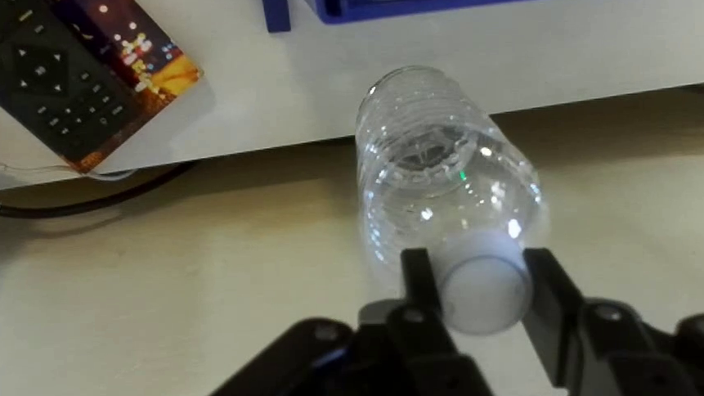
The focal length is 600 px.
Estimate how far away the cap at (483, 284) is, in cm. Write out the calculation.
True size ≈ 2.8 cm
Edge pixels: (471, 232), (495, 332)
Size in the image = √((495 − 471)² + (332 − 232)²) = 103 px
Depth = focal length × true size / size in the image = 600 × 2.8 / 103 = 16.3 cm
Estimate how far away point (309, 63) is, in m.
0.421
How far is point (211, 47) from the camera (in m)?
0.402
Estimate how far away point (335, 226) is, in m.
0.450
